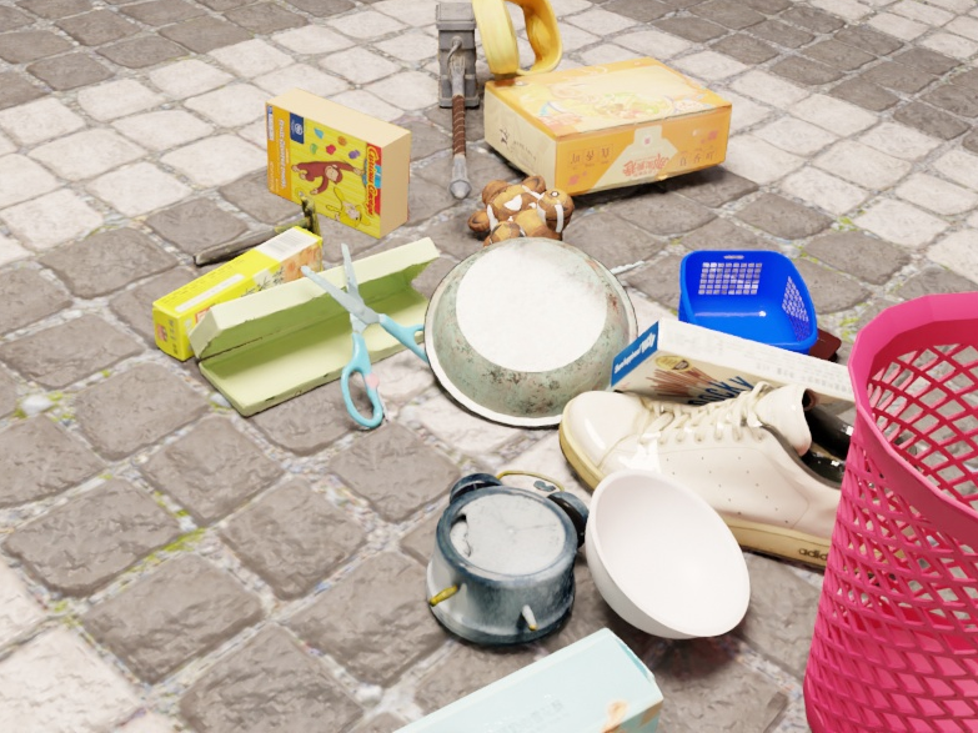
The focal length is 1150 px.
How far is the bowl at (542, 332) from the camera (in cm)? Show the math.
Edge pixels: (424, 332), (636, 332)
Real size parallel to the image plane ≈ 15.3 cm
Size in the image = 636 − 424 = 212 px
Distance from the camera = focal length × real size / size in the image = 1150 × 15.3 / 212 = 83.0 cm
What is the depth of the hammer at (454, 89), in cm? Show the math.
Edge pixels: (454, 2), (463, 199)
Real size parallel to the image plane ≈ 18.8 cm
Size in the image = √((463 − 454)² + (199 − 2)²) = 197 px
Distance from the camera = focal length × real size / size in the image = 1150 × 18.8 / 197 = 109.7 cm
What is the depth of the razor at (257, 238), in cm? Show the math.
Edge pixels: (193, 256), (318, 224)
Real size parallel to the image plane ≈ 10.6 cm
Size in the image = √((318 − 193)² + (256 − 224)²) = 129 px
Distance from the camera = focal length × real size / size in the image = 1150 × 10.6 / 129 = 94.5 cm
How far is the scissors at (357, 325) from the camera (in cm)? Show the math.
Edge pixels: (319, 273), (368, 429)
Real size parallel to the image plane ≈ 11.7 cm
Size in the image = √((368 − 319)² + (429 − 273)²) = 164 px
Distance from the camera = focal length × real size / size in the image = 1150 × 11.7 / 164 = 82.0 cm
